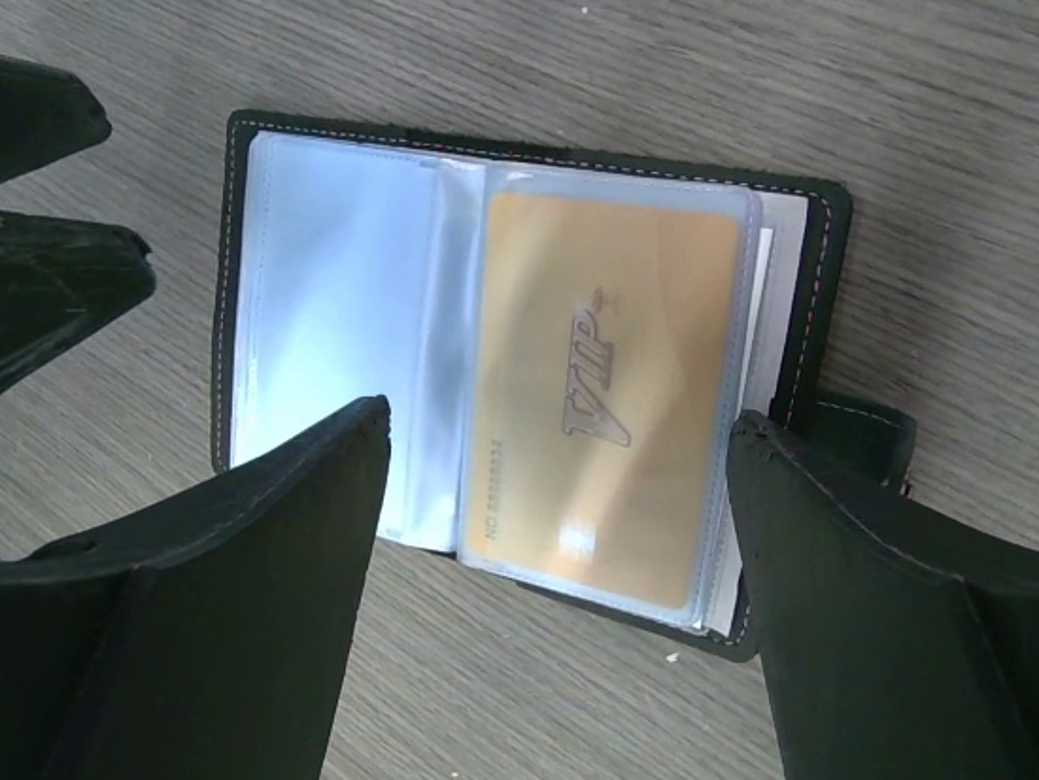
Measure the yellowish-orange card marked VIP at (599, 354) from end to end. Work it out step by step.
Actual size ≈ 8.5 cm
Edge pixels: (575, 583), (616, 204)
Size in the image = √((616 - 575)² + (583 - 204)²) = 381 px
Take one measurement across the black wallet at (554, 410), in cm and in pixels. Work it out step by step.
Actual size ≈ 10.0 cm
Edge pixels: (532, 587), (587, 151)
Size in the image = √((587 - 532)² + (587 - 151)²) = 439 px
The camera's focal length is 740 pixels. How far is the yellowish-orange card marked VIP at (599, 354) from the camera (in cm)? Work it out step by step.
Depth = focal length · actual size / size in the image = 740 · 8.5 / 381 = 16.5 cm
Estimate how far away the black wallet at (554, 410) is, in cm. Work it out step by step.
Depth = focal length · actual size / size in the image = 740 · 10.0 / 439 = 16.9 cm
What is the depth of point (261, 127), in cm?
19.0
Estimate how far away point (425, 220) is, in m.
0.170
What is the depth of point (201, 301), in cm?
21.2
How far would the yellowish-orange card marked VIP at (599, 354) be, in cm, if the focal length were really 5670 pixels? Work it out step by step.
Depth = focal length · actual size / size in the image = 5670 · 8.5 / 381 = 126.5 cm
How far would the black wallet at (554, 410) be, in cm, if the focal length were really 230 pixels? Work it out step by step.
Depth = focal length · actual size / size in the image = 230 · 10.0 / 439 = 5.2 cm
